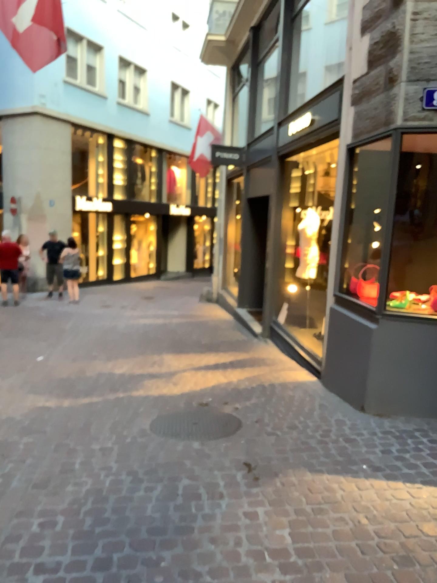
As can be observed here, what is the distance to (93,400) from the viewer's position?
4.23m

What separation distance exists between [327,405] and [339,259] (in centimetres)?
152

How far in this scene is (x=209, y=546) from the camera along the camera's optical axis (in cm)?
215

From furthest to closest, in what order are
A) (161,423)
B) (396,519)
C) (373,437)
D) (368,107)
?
(368,107) → (161,423) → (373,437) → (396,519)

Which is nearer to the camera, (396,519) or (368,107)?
(396,519)

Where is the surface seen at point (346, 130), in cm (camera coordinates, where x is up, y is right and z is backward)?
(143, 119, -455)

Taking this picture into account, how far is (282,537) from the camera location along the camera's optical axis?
7.29ft

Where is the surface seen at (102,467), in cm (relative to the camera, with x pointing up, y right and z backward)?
(-108, -68, -292)

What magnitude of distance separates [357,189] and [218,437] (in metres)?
2.78

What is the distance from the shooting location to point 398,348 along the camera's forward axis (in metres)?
3.91

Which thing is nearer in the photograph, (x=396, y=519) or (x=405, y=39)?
(x=396, y=519)

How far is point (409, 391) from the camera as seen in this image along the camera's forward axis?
12.7 feet

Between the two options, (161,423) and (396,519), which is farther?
(161,423)

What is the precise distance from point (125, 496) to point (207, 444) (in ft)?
2.78

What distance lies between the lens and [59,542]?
2164 mm

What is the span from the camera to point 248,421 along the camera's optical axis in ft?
12.4

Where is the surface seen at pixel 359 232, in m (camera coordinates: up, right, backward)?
(0.52, 1.39, -4.83)

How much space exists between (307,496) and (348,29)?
3972mm

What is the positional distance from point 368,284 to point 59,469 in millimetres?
3069

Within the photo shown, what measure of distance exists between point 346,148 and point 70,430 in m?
3.39

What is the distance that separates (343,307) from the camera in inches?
177

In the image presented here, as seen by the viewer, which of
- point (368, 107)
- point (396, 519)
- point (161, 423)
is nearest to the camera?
point (396, 519)

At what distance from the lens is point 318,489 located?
267 cm
